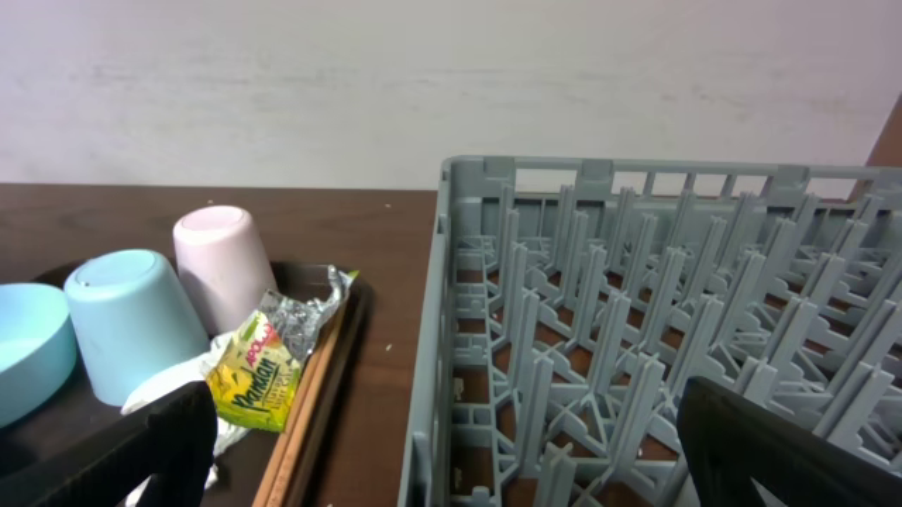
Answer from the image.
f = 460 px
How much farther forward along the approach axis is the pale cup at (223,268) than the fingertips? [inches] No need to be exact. 9
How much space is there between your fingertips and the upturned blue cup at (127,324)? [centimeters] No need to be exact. 27
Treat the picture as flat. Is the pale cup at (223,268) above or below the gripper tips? above
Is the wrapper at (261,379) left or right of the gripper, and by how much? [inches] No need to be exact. 5 to the left
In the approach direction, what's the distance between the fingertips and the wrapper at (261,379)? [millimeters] 164
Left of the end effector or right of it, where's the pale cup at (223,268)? left
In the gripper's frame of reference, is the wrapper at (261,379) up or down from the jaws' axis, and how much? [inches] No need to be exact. 5 down
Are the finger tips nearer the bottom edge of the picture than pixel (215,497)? no
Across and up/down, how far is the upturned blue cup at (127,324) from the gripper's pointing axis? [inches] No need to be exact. 8 to the left, 3 down
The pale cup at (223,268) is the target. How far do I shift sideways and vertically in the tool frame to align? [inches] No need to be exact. 7 to the left, 3 down
